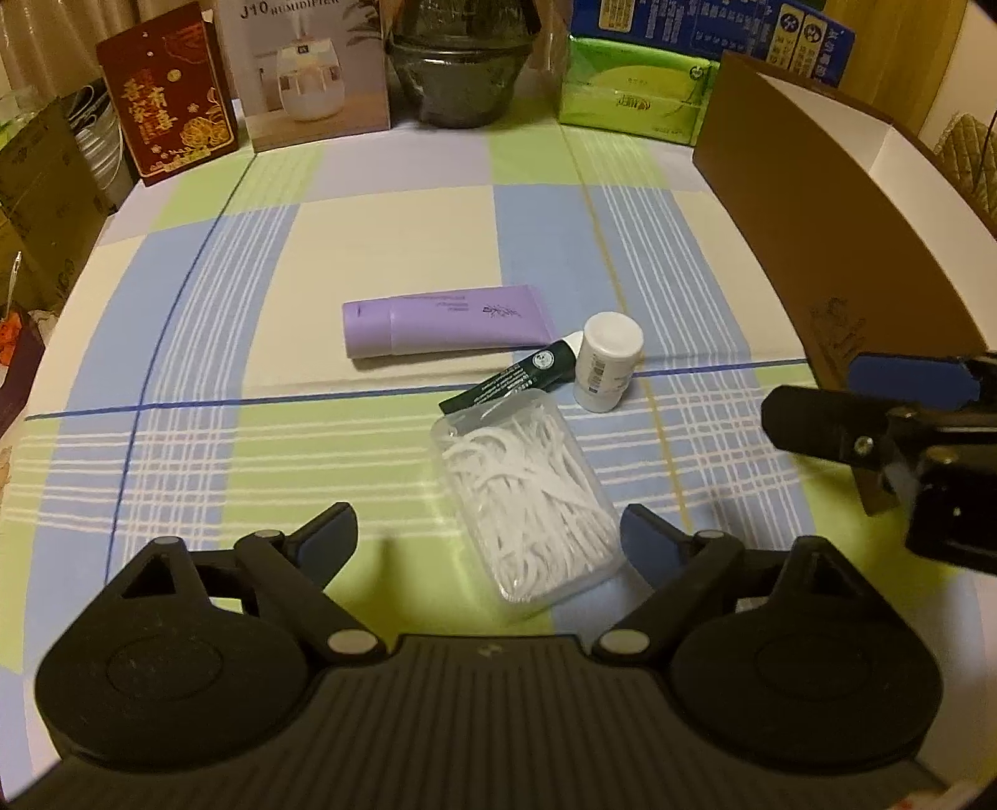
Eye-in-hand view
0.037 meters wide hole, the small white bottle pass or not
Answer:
yes
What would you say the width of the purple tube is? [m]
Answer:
0.030
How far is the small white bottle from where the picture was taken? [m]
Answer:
0.193
